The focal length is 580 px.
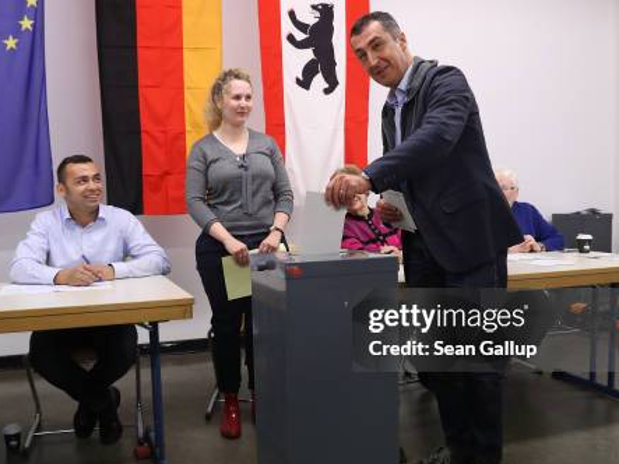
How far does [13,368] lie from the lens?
3408 mm

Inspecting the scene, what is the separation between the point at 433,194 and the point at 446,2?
3.24 m

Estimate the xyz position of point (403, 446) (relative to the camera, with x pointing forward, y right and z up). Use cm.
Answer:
(233, 37, -85)

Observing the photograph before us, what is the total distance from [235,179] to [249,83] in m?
0.43

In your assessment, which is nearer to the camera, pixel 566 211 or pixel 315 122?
pixel 315 122

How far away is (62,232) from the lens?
2.24 meters

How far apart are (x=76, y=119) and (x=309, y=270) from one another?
8.69 feet

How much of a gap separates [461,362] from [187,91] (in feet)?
7.34

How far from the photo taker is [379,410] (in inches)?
59.0

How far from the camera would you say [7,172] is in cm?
301

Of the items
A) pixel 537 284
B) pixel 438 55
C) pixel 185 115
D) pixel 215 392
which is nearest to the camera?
pixel 537 284

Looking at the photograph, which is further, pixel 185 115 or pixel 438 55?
pixel 438 55

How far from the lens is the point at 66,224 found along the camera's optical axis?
226cm

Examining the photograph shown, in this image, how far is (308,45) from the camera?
3.56 metres

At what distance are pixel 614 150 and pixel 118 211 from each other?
4530mm

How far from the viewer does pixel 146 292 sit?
5.91 feet

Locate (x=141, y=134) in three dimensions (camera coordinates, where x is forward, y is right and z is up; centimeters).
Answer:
(323, -96, 55)

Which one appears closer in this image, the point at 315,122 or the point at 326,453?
the point at 326,453

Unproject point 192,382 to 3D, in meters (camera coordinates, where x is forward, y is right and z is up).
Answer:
(3.22, -0.66, -0.85)

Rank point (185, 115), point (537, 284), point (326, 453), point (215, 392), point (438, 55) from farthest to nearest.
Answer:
point (438, 55), point (185, 115), point (215, 392), point (537, 284), point (326, 453)

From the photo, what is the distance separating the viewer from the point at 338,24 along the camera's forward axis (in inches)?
143

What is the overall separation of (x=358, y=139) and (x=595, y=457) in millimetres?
2208

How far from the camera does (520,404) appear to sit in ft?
9.29
